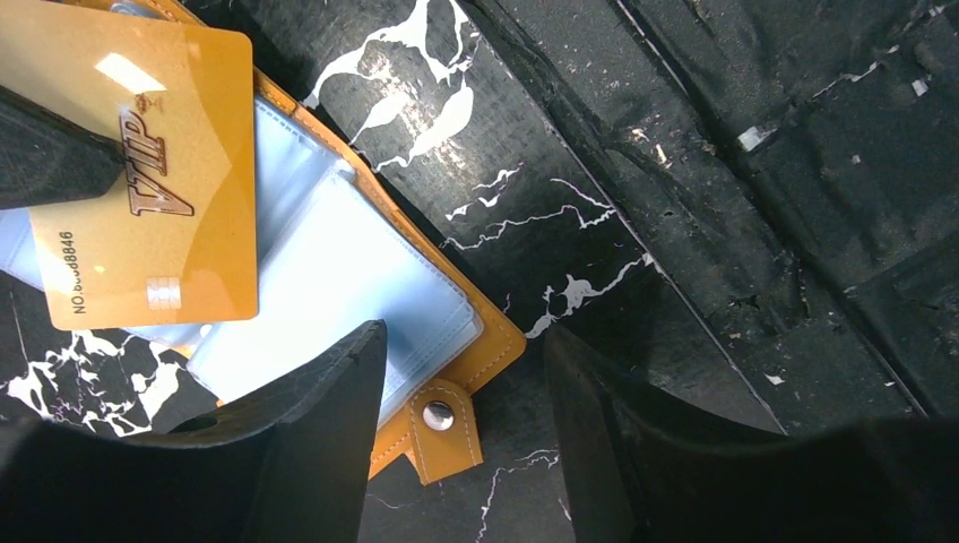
### For the orange credit card, what's the left/right correction for the gripper?
Options: left by 0.089 m | right by 0.089 m
left by 0.089 m

### Project the fingertip-to-orange credit card vector onto the approach axis: how long is it?
Options: 0.025 m | 0.012 m
0.012 m

